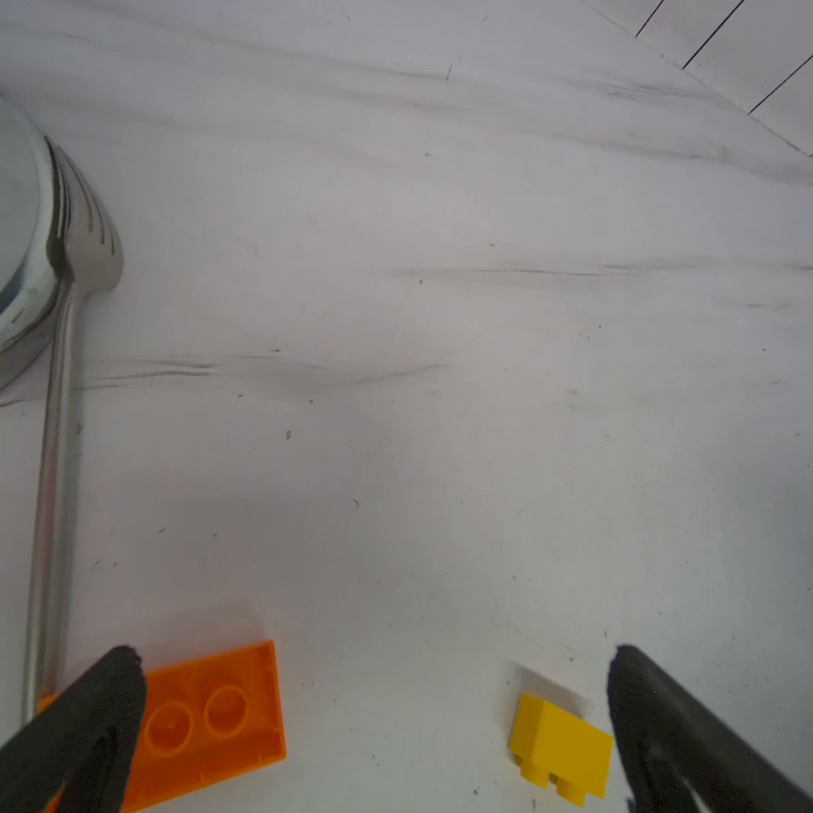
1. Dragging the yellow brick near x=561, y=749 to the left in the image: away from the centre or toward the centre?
toward the centre
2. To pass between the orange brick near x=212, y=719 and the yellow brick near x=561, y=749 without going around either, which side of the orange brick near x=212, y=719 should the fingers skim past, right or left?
right
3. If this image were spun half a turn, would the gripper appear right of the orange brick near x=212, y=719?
no
